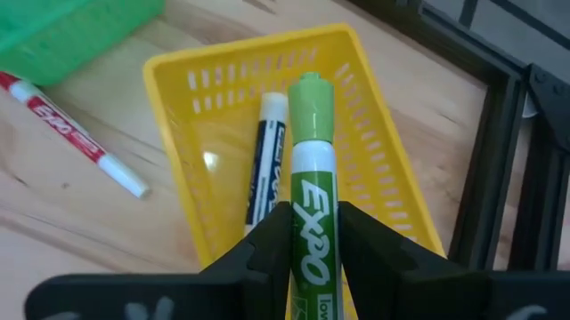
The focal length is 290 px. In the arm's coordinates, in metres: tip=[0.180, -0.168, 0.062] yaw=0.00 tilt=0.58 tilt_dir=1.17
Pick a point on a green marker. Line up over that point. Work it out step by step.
Green marker: at (312, 151)
Spot straight below the gripper: (313, 210)
Offset right in the picture: about -0.005 m
Offset up in the picture: about 0.020 m
Picture right, in the arm's axes = (cos(yaw), sin(yaw)) = (cos(0.00), sin(0.00)) = (1.000, 0.000)
Picture up, in the arm's axes = (-sin(yaw), cos(yaw)) = (0.000, 1.000)
Move = offset right * picture right + offset up * picture up = -0.005 * (1.000, 0.000) + 0.020 * (0.000, 1.000) = (-0.005, 0.020) m
Goal = tip + move = (0.180, -0.168) + (-0.005, 0.020) = (0.175, -0.148) m
Length of the move = sqrt((-0.005)^2 + 0.020^2) = 0.021 m
Already lined up (within 0.02 m)? 0.021 >= 0.02, so no
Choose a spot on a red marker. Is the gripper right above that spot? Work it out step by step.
Red marker: at (72, 133)
Spot straight below the gripper: (313, 210)
Offset right in the picture: about -0.115 m
Offset up in the picture: about 0.042 m
Picture right, in the arm's axes = (cos(yaw), sin(yaw)) = (cos(0.00), sin(0.00)) = (1.000, 0.000)
Picture up, in the arm's axes = (-sin(yaw), cos(yaw)) = (0.000, 1.000)
Move = offset right * picture right + offset up * picture up = -0.115 * (1.000, 0.000) + 0.042 * (0.000, 1.000) = (-0.115, 0.042) m
Goal = tip + move = (0.180, -0.168) + (-0.115, 0.042) = (0.065, -0.126) m
Length of the move = sqrt((-0.115)^2 + 0.042^2) = 0.122 m
Lined up (within 0.02 m)? 0.122 >= 0.02, so no
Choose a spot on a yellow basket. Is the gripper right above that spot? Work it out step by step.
Yellow basket: at (383, 179)
Spot straight below the gripper: (313, 210)
Offset right in the picture: about 0.061 m
Offset up in the picture: about 0.018 m
Picture right, in the arm's axes = (cos(yaw), sin(yaw)) = (cos(0.00), sin(0.00)) = (1.000, 0.000)
Picture up, in the arm's axes = (-sin(yaw), cos(yaw)) = (0.000, 1.000)
Move = offset right * picture right + offset up * picture up = 0.061 * (1.000, 0.000) + 0.018 * (0.000, 1.000) = (0.061, 0.018) m
Goal = tip + move = (0.180, -0.168) + (0.061, 0.018) = (0.241, -0.150) m
Length of the move = sqrt(0.061^2 + 0.018^2) = 0.064 m
Lined up (within 0.02 m)? 0.064 >= 0.02, so no
